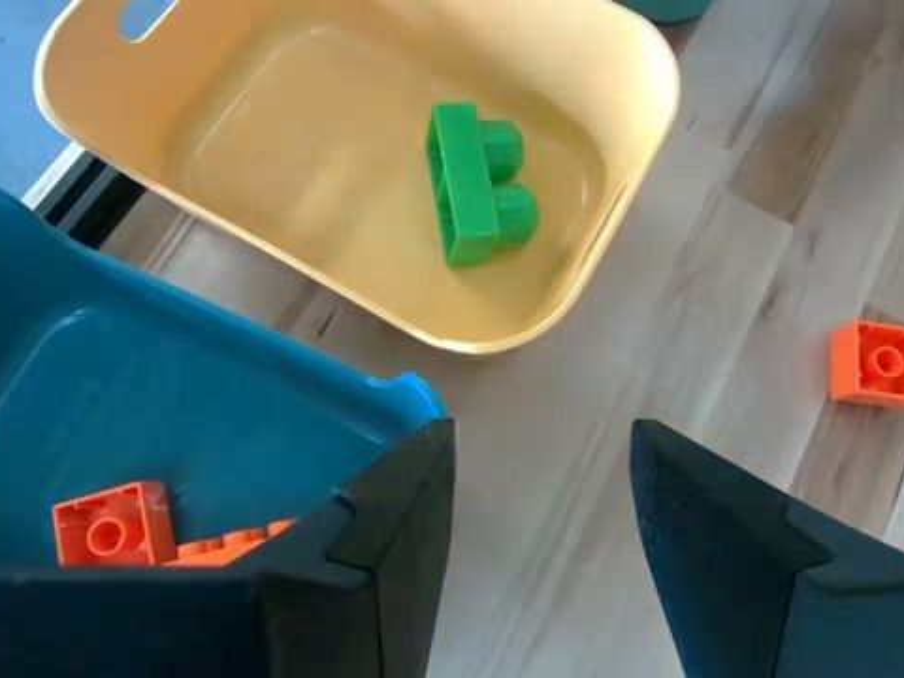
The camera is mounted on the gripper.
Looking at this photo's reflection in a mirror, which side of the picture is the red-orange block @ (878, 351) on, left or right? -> left
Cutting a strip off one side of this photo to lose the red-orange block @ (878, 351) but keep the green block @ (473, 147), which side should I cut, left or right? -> right
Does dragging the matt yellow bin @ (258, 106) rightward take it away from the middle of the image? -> no
